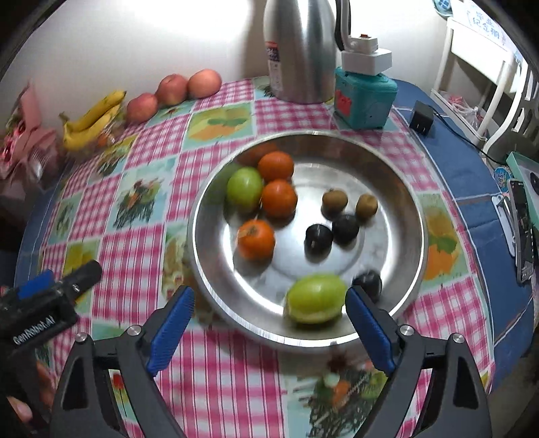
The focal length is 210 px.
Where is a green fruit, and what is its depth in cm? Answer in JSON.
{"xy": [244, 189], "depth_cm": 20.1}
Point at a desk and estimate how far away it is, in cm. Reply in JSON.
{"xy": [209, 377], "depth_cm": 15.1}
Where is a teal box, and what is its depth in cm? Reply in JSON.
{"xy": [364, 98], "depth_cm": 21.6}
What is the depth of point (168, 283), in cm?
20.1
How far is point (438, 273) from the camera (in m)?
0.169
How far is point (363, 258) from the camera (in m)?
0.189
